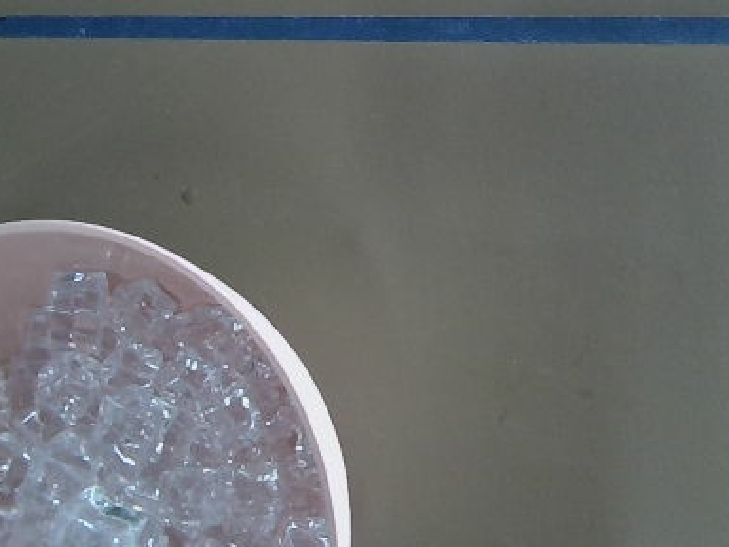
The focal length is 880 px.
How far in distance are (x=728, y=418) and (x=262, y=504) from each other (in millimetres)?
173

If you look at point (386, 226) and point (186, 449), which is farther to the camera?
point (386, 226)

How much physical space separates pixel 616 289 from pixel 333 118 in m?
0.133

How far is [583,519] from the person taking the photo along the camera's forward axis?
338mm

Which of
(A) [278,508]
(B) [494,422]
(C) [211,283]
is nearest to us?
(C) [211,283]

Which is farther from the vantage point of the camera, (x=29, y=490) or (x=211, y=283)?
(x=29, y=490)

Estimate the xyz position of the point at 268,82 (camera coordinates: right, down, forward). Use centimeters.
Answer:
(-4.1, -8.1, 37.0)

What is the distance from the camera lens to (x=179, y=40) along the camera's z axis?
381 millimetres

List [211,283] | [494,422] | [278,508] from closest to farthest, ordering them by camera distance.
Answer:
[211,283]
[278,508]
[494,422]

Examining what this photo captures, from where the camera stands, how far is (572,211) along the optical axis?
339 mm

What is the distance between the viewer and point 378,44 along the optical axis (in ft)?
1.176

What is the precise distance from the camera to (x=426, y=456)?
35.3 centimetres

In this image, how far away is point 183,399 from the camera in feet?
1.078

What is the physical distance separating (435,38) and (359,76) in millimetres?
35

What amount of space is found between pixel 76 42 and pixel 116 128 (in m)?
0.045

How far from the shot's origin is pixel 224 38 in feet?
1.232

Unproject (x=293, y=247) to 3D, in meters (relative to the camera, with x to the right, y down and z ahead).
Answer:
(-0.030, -0.011, 0.367)

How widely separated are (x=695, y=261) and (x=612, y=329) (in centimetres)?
4.0

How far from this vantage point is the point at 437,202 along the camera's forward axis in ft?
1.156

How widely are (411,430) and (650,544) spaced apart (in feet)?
0.322

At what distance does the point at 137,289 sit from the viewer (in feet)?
1.108

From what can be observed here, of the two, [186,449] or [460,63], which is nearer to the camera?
[186,449]

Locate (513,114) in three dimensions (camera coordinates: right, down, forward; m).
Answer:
(0.059, -0.063, 0.344)
